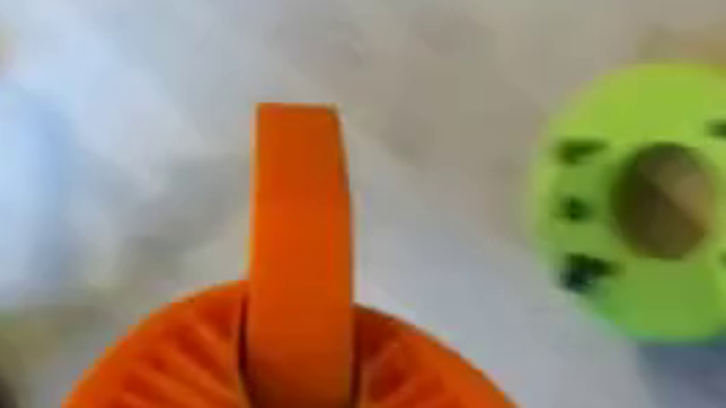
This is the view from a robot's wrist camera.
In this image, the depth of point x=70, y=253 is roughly 0.500m.
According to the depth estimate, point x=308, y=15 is 0.425m from the camera.
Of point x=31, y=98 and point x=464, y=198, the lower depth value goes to point x=464, y=198.
